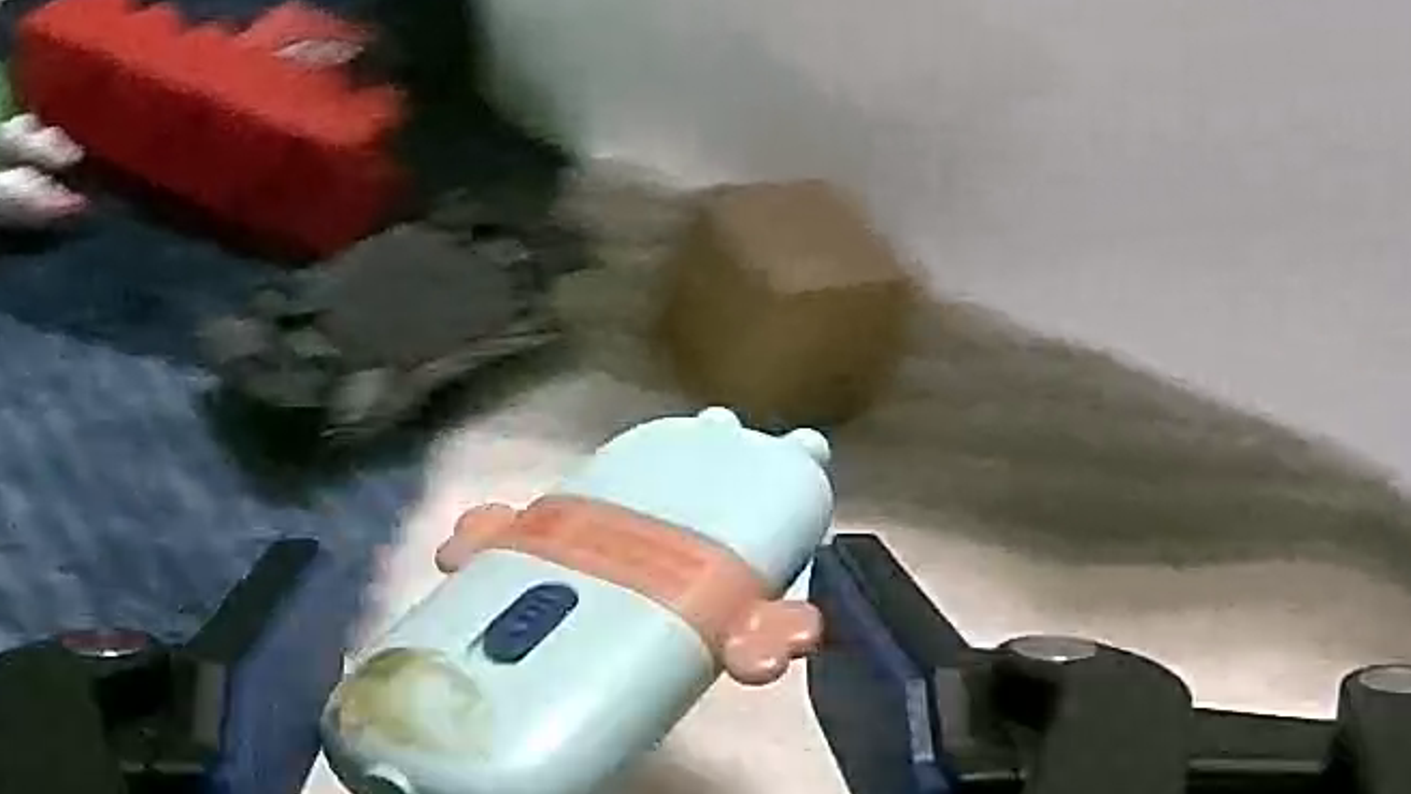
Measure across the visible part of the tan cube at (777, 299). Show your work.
Physical size ≈ 4.1 cm
Opposite edges: (668, 256), (904, 350)
Apparent size = √((904 − 668)² + (350 − 256)²) = 254 px
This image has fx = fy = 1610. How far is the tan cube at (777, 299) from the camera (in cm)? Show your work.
Depth = focal length × physical size ÷ apparent size = 1610 × 4.1 ÷ 254 = 26.0 cm
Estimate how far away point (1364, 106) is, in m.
0.223
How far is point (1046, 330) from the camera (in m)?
0.279
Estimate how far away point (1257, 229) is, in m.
0.244
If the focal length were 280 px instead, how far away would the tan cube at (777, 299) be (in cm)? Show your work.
Depth = focal length × physical size ÷ apparent size = 280 × 4.1 ÷ 254 = 4.5 cm
